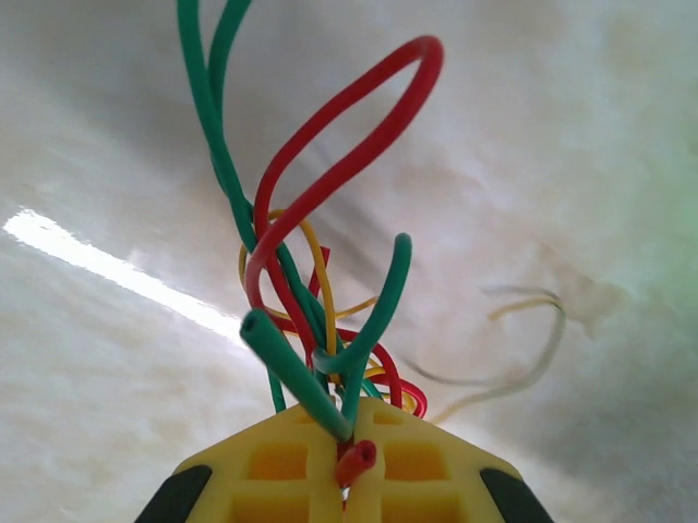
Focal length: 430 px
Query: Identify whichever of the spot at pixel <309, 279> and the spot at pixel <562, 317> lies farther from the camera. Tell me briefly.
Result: I'd go with the spot at pixel <562, 317>.
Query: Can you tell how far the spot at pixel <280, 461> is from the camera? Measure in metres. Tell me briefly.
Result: It's about 0.073 m away.
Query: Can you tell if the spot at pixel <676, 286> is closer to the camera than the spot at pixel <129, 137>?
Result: nope
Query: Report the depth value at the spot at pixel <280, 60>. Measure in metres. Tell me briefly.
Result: 0.106 m, roughly.
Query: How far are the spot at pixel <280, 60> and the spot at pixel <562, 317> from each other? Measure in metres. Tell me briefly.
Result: 0.169 m or so.
